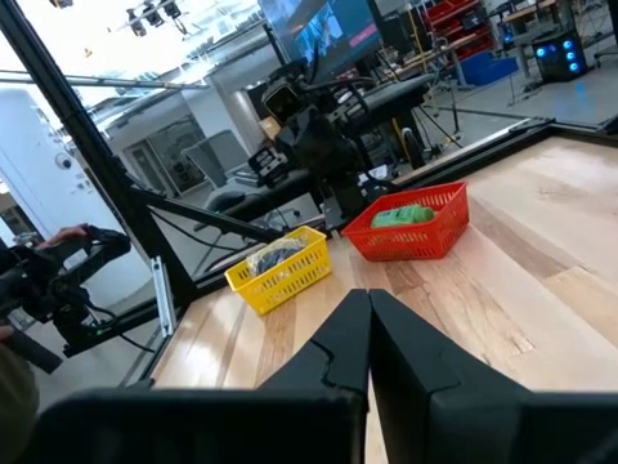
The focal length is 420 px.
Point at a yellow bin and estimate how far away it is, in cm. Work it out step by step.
Position in the image: (269, 289)
Opposite edges: (241, 294), (326, 244)
Span in the image = √((326 − 241)² + (294 − 244)²) = 99 px
Physical span ≈ 14.0 cm
Distance from the camera = focal length × physical span / span in the image = 420 × 14.0 / 99 = 59.4 cm
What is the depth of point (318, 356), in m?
0.07
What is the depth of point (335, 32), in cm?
108.7
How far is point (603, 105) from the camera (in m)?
2.79
